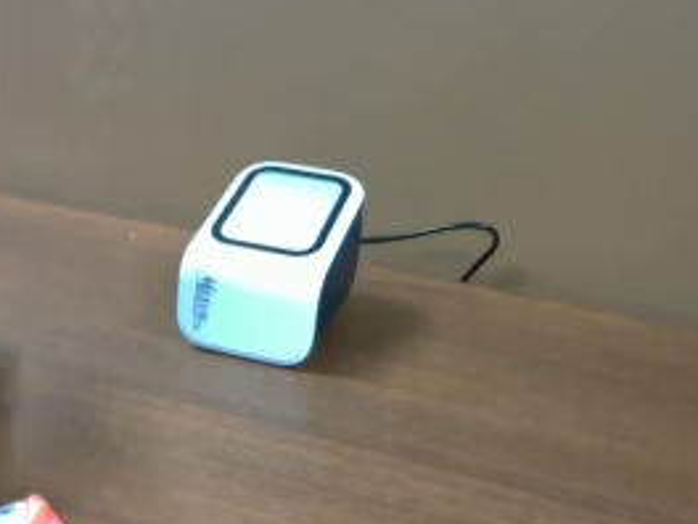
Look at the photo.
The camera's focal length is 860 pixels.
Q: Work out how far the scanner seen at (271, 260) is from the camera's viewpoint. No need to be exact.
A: 20 inches
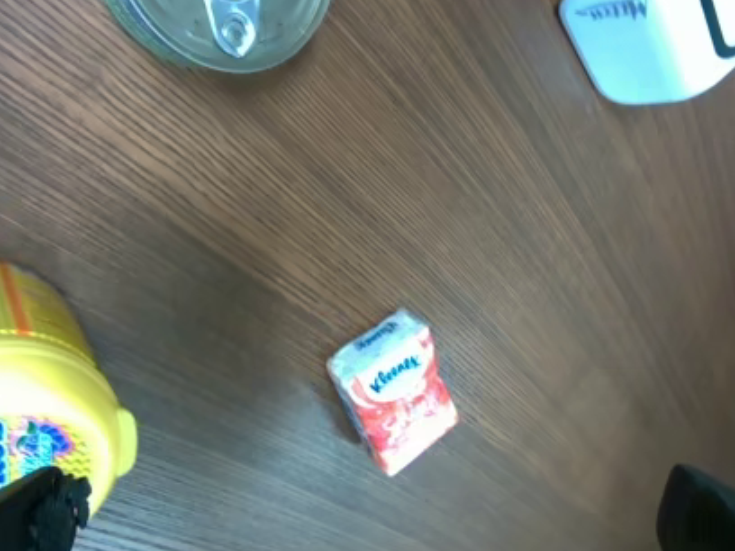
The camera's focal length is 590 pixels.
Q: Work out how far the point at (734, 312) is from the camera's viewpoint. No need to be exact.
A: 23 inches
